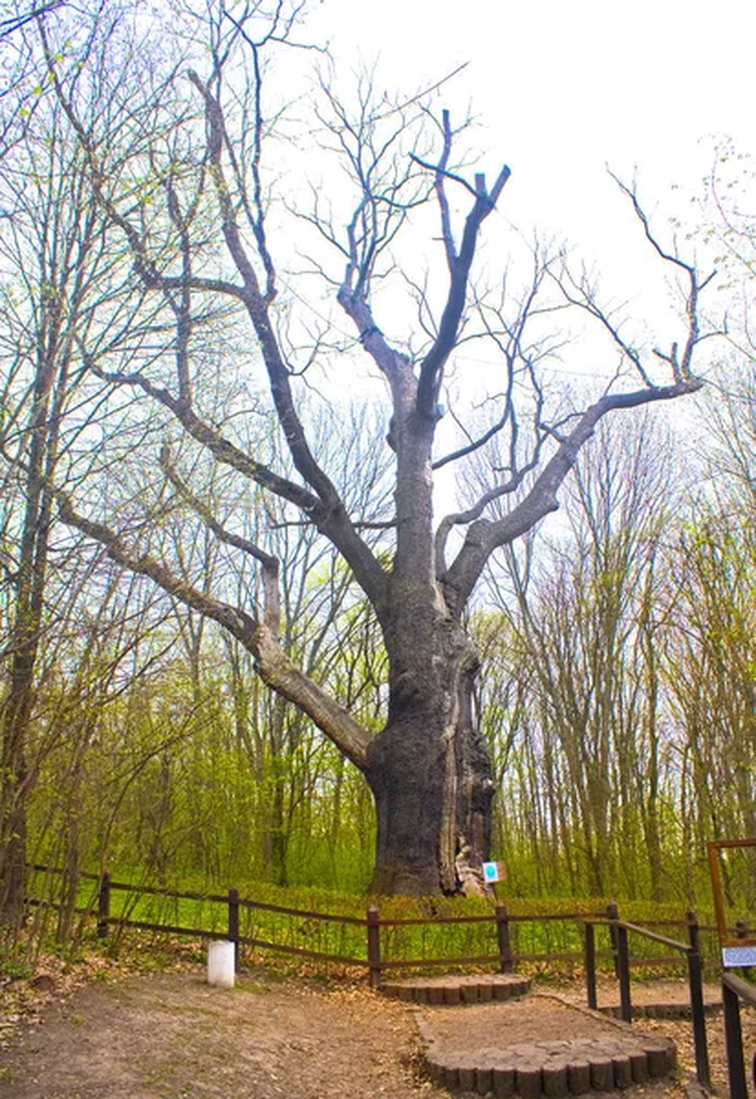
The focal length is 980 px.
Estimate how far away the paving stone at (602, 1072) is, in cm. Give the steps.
Edge pixels: (601, 1057), (601, 1091)
Physical size ~ 17.6 cm
Size in the image = 1091 - 1057 = 34 px
Depth = focal length * physical size / size in the image = 980 * 17.6 / 34 = 507.3 cm
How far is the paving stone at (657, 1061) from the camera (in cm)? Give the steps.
Edge pixels: (657, 1047), (657, 1079)
Physical size ~ 17.5 cm
Size in the image = 1079 - 1047 = 32 px
Depth = focal length * physical size / size in the image = 980 * 17.5 / 32 = 535.9 cm
